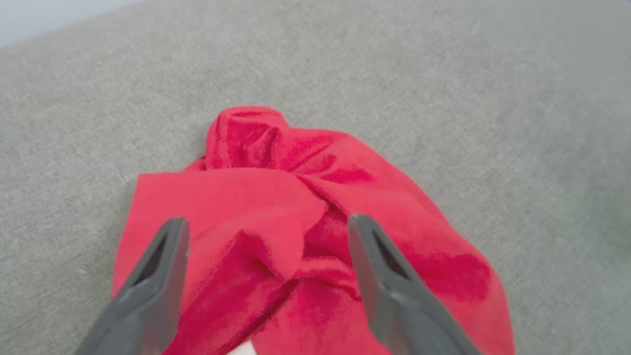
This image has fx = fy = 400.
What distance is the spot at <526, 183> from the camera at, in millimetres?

304

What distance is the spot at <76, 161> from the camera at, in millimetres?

231

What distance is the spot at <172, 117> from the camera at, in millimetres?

260

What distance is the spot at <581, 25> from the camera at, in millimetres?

433

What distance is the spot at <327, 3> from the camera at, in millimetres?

360

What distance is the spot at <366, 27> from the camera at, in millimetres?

350

